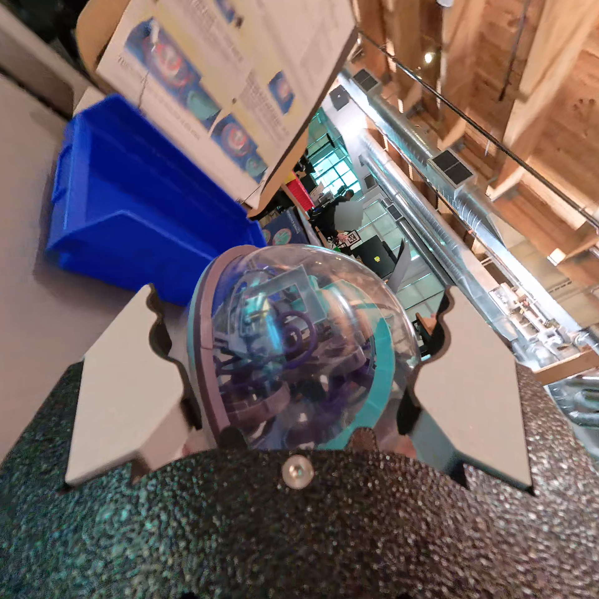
Q: Between the maze ball at column 301, row 340 and the blue plastic bin at column 129, row 194, what's closest to the camera? Answer in a sentence.
A: It's the maze ball.
Q: For pixel column 500, row 577 and pixel column 53, row 108, whose distance to the camera is larger? Answer in a sentence.
A: Pixel column 53, row 108 is farther.
Q: what is the distance from camera to pixel column 521, row 266 minus the distance to pixel column 514, row 363
Tell me briefly.
A: Roughly 303.7 centimeters.
